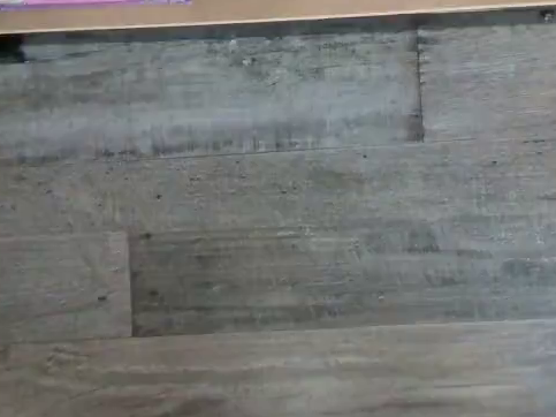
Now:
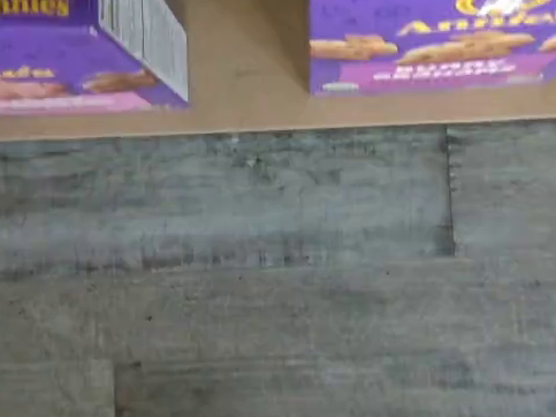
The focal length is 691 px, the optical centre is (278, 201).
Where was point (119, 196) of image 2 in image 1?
[131, 92]
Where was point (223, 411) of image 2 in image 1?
[223, 275]
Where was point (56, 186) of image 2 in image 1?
[78, 83]
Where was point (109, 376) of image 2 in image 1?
[125, 246]
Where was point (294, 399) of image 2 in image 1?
[283, 264]
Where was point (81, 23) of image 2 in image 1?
out of view
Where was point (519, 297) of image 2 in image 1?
[479, 175]
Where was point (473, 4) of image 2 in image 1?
out of view
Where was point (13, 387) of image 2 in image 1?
[41, 256]
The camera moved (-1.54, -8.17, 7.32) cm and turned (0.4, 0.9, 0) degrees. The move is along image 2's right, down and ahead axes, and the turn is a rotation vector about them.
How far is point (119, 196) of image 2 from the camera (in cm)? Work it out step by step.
Same point in image 1: (131, 92)
Lens distortion: small
With the camera's turn undone = (131, 92) rotated by (-0.4, -0.9, 0) degrees = (120, 97)
Parallax in y = 97 - 196 = -99 px
Pixels from centre = 97 - 201 = -104 px
Depth = (focal length * move down - pixels from centre * move ahead) / parallax = (691 * (-8.17) - (-104) * 7.32) / (-99) = (-5645.47 - (-761.28)) / (-99) = -4884.19 / (-99) = 49.3 cm
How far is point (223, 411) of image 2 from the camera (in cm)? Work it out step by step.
Same point in image 1: (223, 275)
Lens distortion: small
With the camera's turn undone = (223, 275) rotated by (-0.4, -0.9, 0) degrees = (212, 280)
Parallax in y = 280 - 411 = -131 px
Pixels from centre = 280 - 201 = 79 px
Depth = (focal length * move down - pixels from centre * move ahead) / parallax = (691 * (-8.17) - 79 * 7.32) / (-131) = (-5645.47 - 578.28) / (-131) = -6223.75 / (-131) = 47.5 cm
